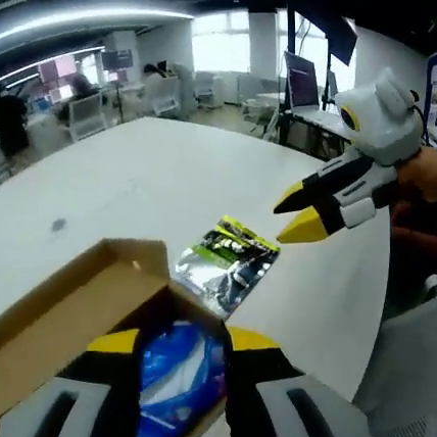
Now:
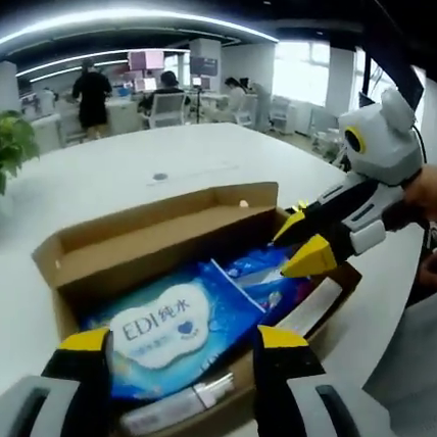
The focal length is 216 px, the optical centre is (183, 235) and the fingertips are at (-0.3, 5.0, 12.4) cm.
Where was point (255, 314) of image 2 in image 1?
[164, 434]
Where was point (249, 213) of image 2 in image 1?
[139, 300]
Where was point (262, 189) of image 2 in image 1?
[151, 250]
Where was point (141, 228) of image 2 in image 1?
[38, 318]
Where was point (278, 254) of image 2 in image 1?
[187, 339]
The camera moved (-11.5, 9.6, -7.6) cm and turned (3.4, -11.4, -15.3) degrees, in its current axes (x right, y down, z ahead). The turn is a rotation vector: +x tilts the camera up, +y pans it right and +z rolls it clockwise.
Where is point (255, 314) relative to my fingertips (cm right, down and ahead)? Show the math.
Match in image 1: (164, 434)
Lens distortion: too large to triangulate
Depth by eye ≈ 20.6 cm
Right of the camera ≈ 7.5 cm
Down from the camera ≈ 8.3 cm
Offset = (right, down, depth) − fingertips = (7.5, 8.3, 20.6) − (-0.3, 5.0, 12.4) = (7.8, 3.3, 8.2) cm
Between the fingers? no
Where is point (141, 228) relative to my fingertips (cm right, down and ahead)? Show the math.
Match in image 1: (38, 318)
Lens distortion: too large to triangulate
Depth by eye ≈ 36.2 cm
Right of the camera ≈ -7.2 cm
Down from the camera ≈ -1.2 cm
Offset = (right, down, depth) − fingertips = (-7.2, -1.2, 36.2) − (-0.3, 5.0, 12.4) = (-6.9, -6.2, 23.8) cm
Between the fingers? no
